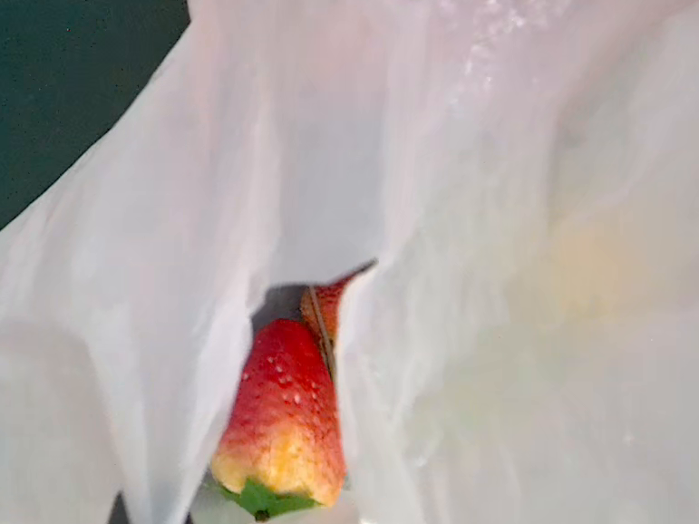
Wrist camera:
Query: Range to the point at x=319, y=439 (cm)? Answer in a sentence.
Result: From the lens, the point at x=319, y=439 is about 23.3 centimetres away.
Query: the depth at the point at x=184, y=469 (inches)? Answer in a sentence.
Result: From the viewpoint of this photo, the point at x=184, y=469 is 3.8 inches away.
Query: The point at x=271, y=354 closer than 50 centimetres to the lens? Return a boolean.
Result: True
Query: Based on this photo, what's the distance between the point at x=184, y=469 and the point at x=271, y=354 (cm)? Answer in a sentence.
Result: The real-world distance between the point at x=184, y=469 and the point at x=271, y=354 is approximately 14.3 centimetres.
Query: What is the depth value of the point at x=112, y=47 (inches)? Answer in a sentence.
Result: The distance between the lens and the point at x=112, y=47 is 9.0 inches.
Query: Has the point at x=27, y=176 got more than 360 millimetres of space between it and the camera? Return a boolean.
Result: False
